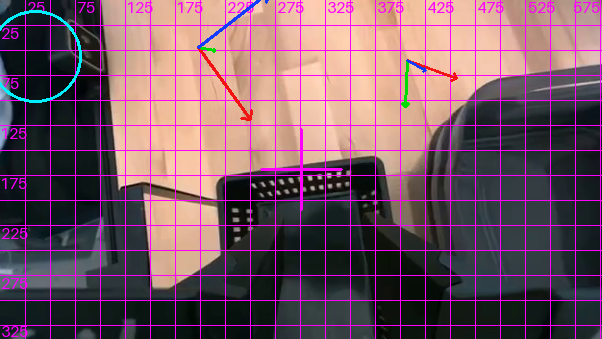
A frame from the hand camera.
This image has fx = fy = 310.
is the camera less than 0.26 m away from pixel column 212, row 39 Nope.
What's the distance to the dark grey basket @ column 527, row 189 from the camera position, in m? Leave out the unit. 0.275
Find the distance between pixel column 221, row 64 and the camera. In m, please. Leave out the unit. 0.343
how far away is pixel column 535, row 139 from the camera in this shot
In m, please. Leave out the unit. 0.274
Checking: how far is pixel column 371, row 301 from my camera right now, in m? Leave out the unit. 0.243
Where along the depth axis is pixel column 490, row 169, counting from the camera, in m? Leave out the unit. 0.281
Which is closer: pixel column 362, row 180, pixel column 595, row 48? pixel column 362, row 180
